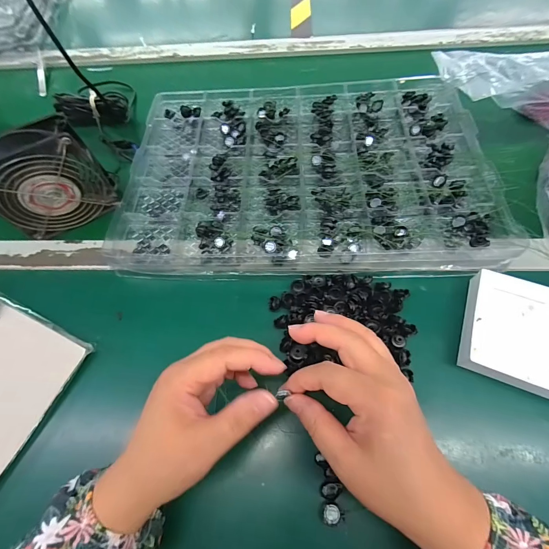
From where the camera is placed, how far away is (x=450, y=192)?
0.36m

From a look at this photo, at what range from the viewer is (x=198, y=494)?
282 millimetres

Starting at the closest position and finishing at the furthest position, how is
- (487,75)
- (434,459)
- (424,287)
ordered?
(434,459), (424,287), (487,75)

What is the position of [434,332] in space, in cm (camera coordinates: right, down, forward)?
(16.5, 5.9, 31.6)

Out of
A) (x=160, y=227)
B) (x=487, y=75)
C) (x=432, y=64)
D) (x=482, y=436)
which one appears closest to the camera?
(x=482, y=436)

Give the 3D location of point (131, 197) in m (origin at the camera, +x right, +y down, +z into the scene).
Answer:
(-0.178, -0.096, 0.385)

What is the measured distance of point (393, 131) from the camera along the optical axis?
16.58 inches

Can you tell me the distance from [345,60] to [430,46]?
0.15 metres

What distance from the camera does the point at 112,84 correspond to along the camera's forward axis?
0.54 metres

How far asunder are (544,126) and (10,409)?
2.595 ft

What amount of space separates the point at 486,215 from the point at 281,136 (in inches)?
10.72

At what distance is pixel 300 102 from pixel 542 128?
0.35m

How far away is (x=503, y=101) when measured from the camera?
46.4 cm

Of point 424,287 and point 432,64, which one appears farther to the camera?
point 432,64

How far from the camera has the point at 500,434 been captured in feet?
0.88

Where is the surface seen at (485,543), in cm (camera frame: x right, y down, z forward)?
(11.5, 14.7, 16.8)

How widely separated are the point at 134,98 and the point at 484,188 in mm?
562

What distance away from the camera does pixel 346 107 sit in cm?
45.1

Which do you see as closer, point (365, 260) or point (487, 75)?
point (365, 260)

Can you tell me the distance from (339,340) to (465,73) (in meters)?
0.46

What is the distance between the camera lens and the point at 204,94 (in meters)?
0.47

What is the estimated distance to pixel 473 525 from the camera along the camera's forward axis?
6.78 inches
